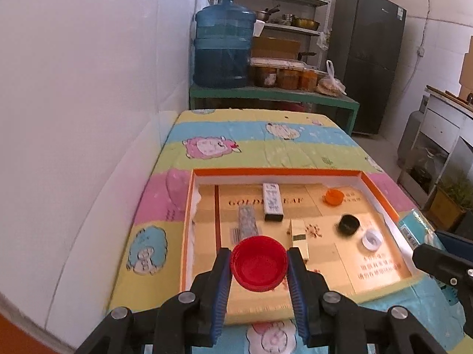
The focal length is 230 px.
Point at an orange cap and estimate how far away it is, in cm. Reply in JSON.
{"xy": [334, 196], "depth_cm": 35.1}
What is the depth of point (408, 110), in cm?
177.1
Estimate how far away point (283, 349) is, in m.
0.177
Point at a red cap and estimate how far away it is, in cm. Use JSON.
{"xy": [259, 263], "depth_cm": 12.0}
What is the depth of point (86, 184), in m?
0.175
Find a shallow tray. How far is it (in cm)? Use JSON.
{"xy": [186, 233], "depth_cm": 24.4}
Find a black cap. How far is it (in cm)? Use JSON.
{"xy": [349, 224], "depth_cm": 29.8}
